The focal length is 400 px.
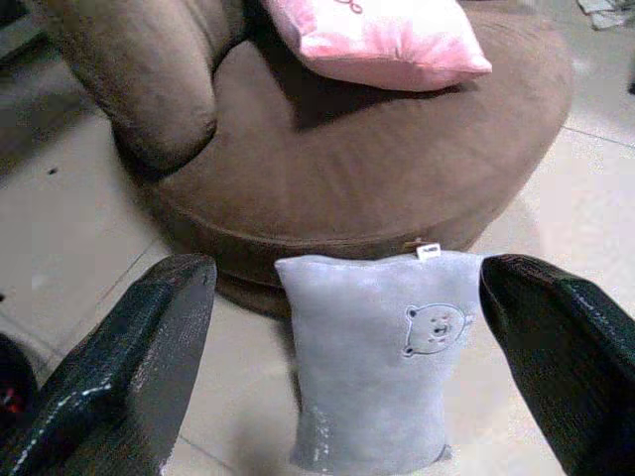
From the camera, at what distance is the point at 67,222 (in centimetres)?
93.9

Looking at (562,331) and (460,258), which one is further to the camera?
(460,258)

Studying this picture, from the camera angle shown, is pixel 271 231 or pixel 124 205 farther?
pixel 124 205

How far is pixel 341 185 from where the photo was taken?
1.637ft

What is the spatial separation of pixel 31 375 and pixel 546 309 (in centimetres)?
84.8

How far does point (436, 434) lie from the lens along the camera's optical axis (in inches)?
22.64

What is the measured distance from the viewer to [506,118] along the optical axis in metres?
0.553

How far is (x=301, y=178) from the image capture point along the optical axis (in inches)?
19.98

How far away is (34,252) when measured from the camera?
90.1cm

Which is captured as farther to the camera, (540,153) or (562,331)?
(540,153)

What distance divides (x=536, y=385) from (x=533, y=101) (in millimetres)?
606

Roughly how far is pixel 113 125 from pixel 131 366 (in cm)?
48.7

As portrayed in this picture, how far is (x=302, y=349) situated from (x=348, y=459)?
18.5 cm

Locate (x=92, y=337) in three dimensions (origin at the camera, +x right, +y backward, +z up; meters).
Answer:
(-0.035, -0.064, -0.016)

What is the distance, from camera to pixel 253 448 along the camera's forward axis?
2.212 feet

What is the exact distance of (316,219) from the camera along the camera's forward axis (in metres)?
0.494

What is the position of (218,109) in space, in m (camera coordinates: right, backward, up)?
(-0.141, -0.591, 0.184)

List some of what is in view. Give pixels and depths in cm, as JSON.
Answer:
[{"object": "floor pillow", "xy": [378, 357], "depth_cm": 48.5}]
